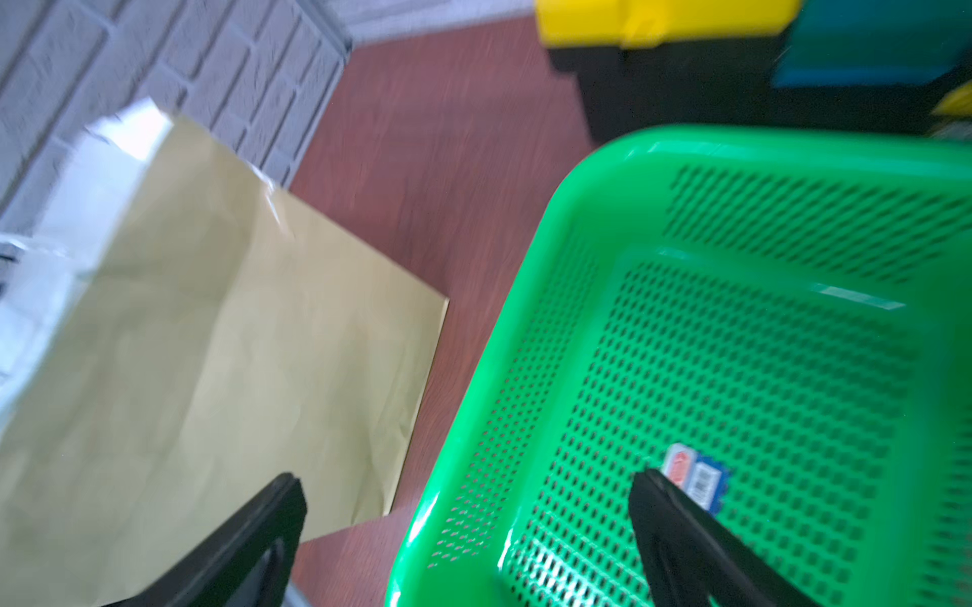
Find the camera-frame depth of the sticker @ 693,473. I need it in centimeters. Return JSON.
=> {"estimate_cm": 23.0}
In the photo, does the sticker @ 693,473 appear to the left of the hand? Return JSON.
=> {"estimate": false}
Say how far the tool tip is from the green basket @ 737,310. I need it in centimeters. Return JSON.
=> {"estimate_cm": 24.9}
